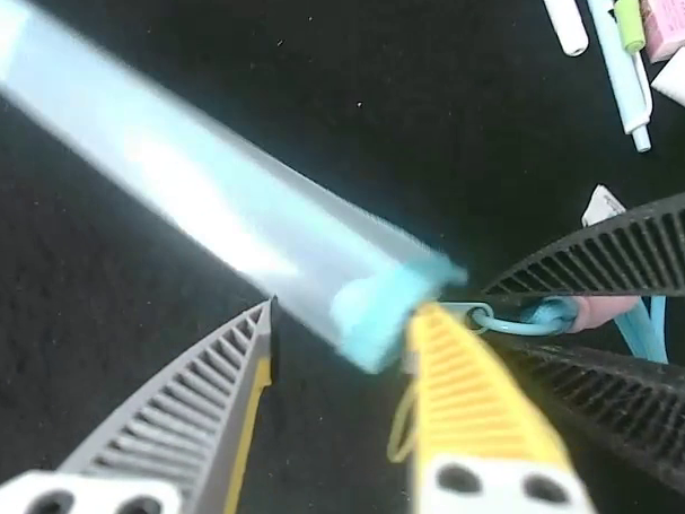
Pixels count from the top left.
Query: In this picture, how far from the camera is the spot at pixel <597, 397>?
a) 86 millimeters
b) 177 millimeters
Result: b)
Query: The spot at pixel <630, 471> — depth?
a) 368 millimeters
b) 120 millimeters
c) 210 millimeters
d) 643 millimeters
Result: c)
Query: How far are the spot at pixel <630, 471> and the spot at pixel <384, 400> from each other?
a) 109 millimeters
b) 189 millimeters
c) 327 millimeters
Result: a)
